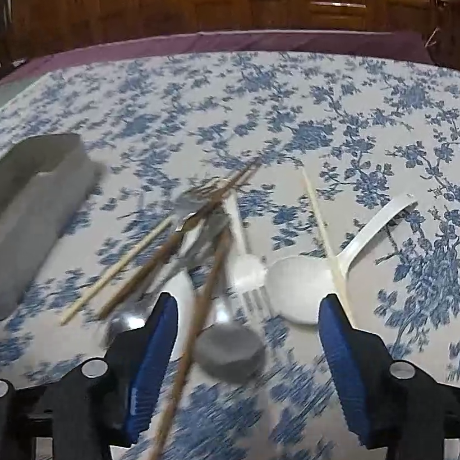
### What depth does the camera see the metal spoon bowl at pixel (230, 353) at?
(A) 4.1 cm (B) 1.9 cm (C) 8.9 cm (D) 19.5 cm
D

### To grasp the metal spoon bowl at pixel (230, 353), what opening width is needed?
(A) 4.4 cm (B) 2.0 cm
A

